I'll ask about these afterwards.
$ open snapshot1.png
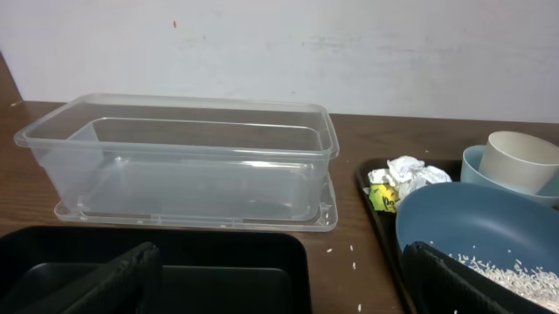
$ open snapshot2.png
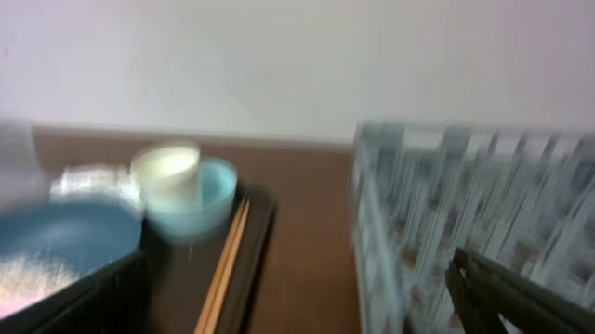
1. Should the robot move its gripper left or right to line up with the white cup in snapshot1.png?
right
